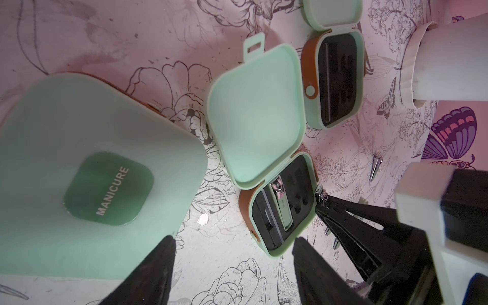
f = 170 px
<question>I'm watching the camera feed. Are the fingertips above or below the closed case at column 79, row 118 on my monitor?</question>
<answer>In the frame, the fingertips are below the closed case at column 79, row 118.</answer>
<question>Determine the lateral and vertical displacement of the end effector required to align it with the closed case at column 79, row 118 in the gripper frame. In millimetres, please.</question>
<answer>Shift 83 millimetres to the left and 61 millimetres up.</answer>
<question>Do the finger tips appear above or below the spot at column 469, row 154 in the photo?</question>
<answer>The finger tips appear below the spot at column 469, row 154 in the photo.</answer>
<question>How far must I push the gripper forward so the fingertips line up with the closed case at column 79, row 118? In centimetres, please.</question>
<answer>Approx. 2.6 centimetres.</answer>
